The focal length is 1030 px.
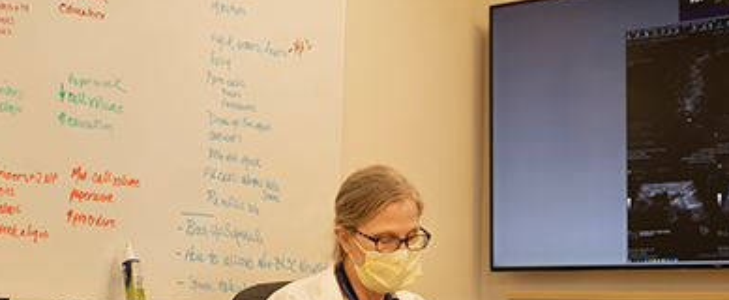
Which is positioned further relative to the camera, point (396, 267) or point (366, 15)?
point (366, 15)

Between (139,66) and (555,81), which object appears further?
(555,81)

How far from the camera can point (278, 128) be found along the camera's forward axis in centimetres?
365

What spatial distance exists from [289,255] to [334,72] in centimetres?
72

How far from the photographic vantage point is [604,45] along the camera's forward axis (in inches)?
164

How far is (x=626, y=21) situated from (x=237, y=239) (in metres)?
1.80

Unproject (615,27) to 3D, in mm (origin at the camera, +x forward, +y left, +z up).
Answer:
(4138, -1015, 496)

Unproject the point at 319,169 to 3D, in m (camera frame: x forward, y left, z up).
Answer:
(3.80, 0.16, -0.07)

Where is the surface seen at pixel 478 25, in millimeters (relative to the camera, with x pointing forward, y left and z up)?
(4724, -525, 570)

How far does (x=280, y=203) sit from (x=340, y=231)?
991 mm

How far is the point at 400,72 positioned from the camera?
4236mm

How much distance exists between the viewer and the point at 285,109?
145 inches

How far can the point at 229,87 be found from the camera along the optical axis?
349 cm

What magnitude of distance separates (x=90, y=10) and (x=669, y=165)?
2.21m

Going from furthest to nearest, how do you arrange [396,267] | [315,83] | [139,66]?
[315,83], [139,66], [396,267]

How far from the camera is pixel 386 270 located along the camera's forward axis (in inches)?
101

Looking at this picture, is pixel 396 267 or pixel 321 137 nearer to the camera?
pixel 396 267

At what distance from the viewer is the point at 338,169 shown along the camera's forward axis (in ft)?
12.7

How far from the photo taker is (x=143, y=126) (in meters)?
3.21

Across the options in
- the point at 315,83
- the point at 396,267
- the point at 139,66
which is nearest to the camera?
the point at 396,267

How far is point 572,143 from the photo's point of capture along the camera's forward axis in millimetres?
4228

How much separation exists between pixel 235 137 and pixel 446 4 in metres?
1.45

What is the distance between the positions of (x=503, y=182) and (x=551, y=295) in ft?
2.54
